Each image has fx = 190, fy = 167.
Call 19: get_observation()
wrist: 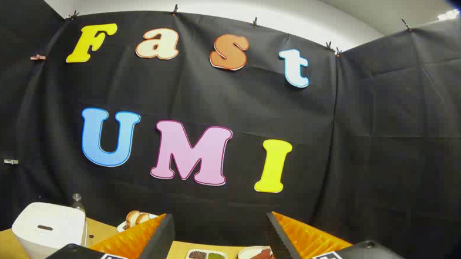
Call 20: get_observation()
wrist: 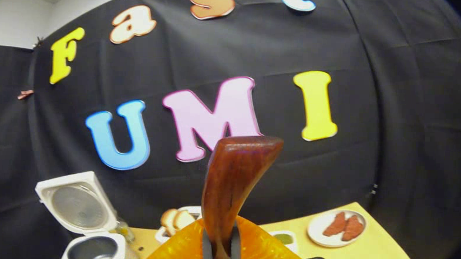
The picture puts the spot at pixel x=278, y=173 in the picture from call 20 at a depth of 27.6 in.
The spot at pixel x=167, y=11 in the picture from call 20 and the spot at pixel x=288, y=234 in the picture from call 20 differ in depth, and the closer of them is the spot at pixel x=288, y=234 in the picture from call 20.
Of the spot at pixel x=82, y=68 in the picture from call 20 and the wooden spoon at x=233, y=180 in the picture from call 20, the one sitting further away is the spot at pixel x=82, y=68 in the picture from call 20.
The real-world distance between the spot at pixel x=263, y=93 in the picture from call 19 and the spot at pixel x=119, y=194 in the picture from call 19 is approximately 37.2 in.
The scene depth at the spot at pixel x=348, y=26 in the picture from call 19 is 53.1 in.
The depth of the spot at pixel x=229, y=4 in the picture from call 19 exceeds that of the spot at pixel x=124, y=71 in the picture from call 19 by 11.4 in.
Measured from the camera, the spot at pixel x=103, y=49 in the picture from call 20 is 26.4 in away.
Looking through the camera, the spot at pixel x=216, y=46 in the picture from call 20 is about 26.2 in away.
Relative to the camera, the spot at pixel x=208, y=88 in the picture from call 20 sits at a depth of 26.9 in.
